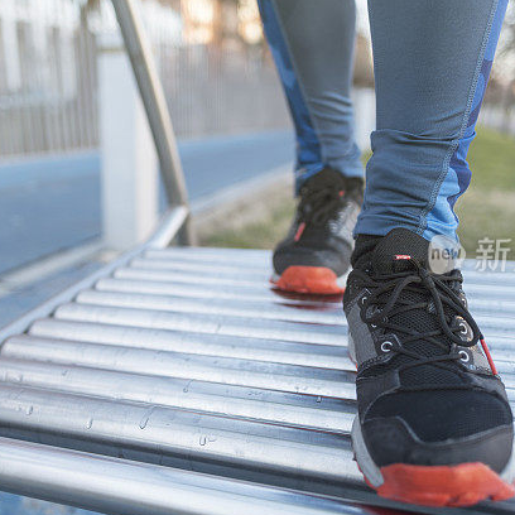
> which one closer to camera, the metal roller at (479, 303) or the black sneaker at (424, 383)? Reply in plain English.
Closer: the black sneaker
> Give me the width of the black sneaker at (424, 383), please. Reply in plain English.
roughly 10.3 centimetres
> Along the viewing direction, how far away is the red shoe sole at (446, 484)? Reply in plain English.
Its depth is about 45.0 centimetres.
